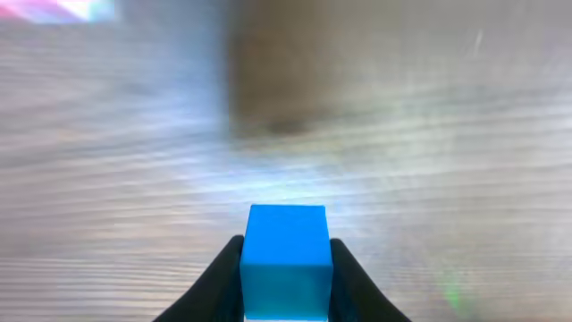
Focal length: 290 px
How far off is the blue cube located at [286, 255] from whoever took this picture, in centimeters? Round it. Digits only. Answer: 8
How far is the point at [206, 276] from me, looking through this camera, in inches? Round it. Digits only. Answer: 3
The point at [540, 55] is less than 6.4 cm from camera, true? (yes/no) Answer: no
